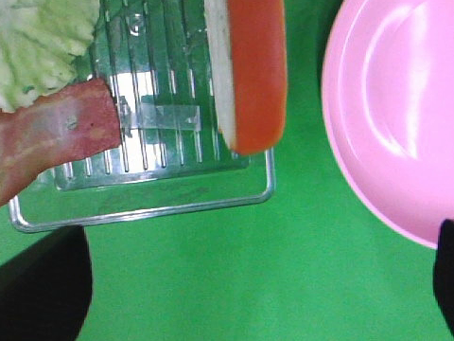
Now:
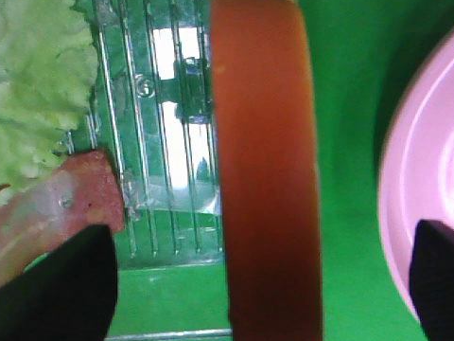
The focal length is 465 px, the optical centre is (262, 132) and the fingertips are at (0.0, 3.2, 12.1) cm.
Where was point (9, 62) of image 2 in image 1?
out of view
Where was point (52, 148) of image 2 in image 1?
[66, 66]
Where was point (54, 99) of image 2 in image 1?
[66, 31]
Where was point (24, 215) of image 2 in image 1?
[38, 130]
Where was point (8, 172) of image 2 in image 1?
[34, 80]
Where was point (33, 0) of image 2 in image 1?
out of view
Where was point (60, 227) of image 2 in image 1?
[66, 145]
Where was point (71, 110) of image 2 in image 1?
[79, 40]
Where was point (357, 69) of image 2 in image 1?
[300, 8]
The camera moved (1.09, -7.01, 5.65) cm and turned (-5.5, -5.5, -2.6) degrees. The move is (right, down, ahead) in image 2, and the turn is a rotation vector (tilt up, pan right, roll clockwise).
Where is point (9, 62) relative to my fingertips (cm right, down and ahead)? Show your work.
Match in image 1: out of view, so can't triangulate
Estimated depth ≈ 18.4 cm
Right of the camera ≈ -9.8 cm
Down from the camera ≈ -2.7 cm
From the fingertips = (right, down, depth) - fingertips = (-9.8, -2.7, 18.4) - (0.0, 3.2, 12.1) = (-9.8, -5.9, 6.3) cm
Is that point where the fingertips would close? no
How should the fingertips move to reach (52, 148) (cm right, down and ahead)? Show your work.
Match in image 1: (66, 66)
Lens distortion: small
With the camera's turn undone = (66, 66) rotated by (5.5, 5.5, 2.6) degrees = (118, 15)
Parallax in y = 15 - 148 = -133 px
Pixels from centre = 15 - 132 = -117 px
Depth = (focal length × move down - pixels from centre × move ahead) / parallax = (465 × (-7.01) - (-117) × 5.65) / (-133) = (-3259.65 - (-661.05)) / (-133) = -2598.6 / (-133) = 19.5 cm
Right of the camera = (x - centre x) × depth / focal length = (52 - 262) × 19.5 / 465 = -8.8 cm
Down from the camera = (y - centre y) × depth / focal length = (148 - 132) × 19.5 / 465 = 0.7 cm
From the fingertips = (right, down, depth) - fingertips = (-8.8, 0.7, 19.5) - (0.0, 3.2, 12.1) = (-8.8, -2.5, 7.4) cm
Is that point where the fingertips would close? no
